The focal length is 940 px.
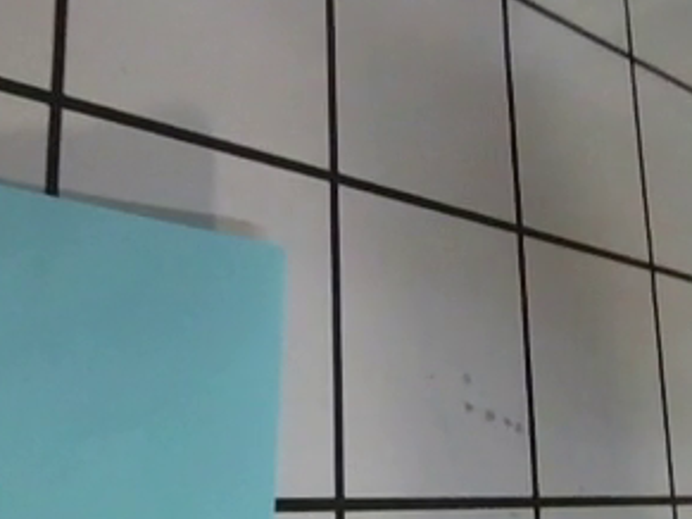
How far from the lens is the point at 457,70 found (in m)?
0.360

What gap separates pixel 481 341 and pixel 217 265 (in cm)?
11.9

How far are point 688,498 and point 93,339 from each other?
30.2 centimetres

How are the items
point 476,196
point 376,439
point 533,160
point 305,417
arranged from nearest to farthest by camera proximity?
1. point 305,417
2. point 376,439
3. point 476,196
4. point 533,160

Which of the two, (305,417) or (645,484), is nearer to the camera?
(305,417)

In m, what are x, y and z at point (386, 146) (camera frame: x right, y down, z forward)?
(0.013, -0.038, 0.322)

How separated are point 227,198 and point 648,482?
23.6 cm

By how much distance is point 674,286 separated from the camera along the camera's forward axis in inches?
17.94

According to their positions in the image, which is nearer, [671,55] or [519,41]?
[519,41]

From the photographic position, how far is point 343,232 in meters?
0.300

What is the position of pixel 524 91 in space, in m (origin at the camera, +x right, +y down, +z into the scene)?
(0.070, -0.067, 0.392)

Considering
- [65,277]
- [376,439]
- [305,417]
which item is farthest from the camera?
[376,439]

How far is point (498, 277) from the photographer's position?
0.356 meters

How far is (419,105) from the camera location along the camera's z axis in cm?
33.9

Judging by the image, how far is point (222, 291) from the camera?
0.259m

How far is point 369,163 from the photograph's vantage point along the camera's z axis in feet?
1.032

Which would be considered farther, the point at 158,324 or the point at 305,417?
the point at 305,417

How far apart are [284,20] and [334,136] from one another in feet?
0.131

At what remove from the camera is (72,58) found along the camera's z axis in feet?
0.774

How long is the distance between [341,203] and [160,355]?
0.287 ft

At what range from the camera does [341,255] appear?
297mm

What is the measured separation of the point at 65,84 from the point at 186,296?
0.210 ft

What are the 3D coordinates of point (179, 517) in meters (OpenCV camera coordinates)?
(-0.042, 0.066, 0.236)
